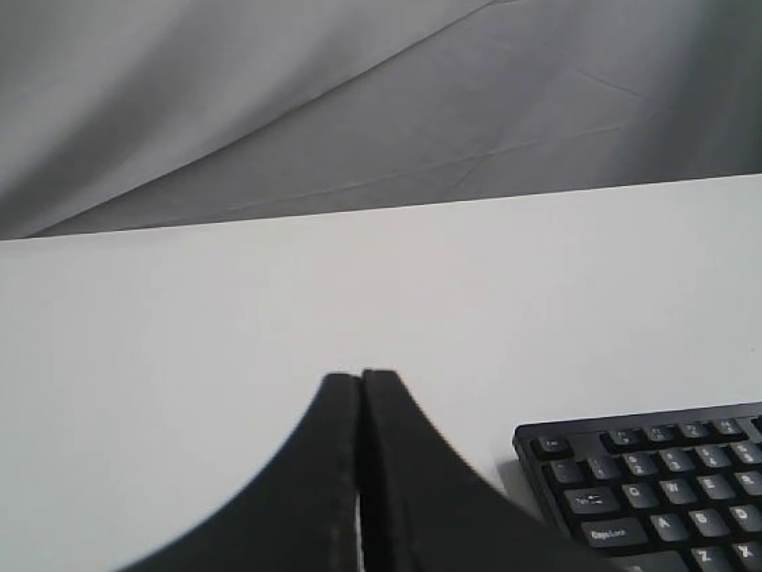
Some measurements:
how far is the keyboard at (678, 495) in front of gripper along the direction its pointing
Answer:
Measured along the approach axis, the fingertips are short of the keyboard at (678, 495) by 15.8cm.
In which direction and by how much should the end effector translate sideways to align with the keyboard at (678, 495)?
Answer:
I need to move sideways to line up with the keyboard at (678, 495), and the move is 15.0cm to the right.
